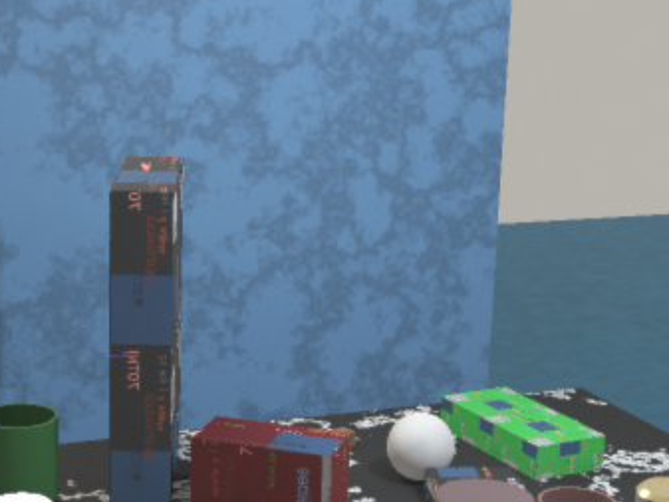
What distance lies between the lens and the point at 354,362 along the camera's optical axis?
2.023 meters

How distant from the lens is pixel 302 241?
195.6 cm

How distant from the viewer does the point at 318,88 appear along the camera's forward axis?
1.921 metres

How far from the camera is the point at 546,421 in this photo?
1641 mm

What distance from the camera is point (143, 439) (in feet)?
4.748

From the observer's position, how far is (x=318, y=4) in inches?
74.70

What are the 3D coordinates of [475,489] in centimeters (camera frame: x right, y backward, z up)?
(11.3, -125.9, -19.1)

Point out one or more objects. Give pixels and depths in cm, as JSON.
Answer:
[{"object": "box", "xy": [145, 330], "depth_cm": 142.4}]

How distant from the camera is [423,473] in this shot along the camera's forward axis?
153.6 cm

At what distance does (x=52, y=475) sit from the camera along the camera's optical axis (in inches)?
57.62

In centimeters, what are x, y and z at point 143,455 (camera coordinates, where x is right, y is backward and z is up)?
(-17.7, -145.0, -19.0)
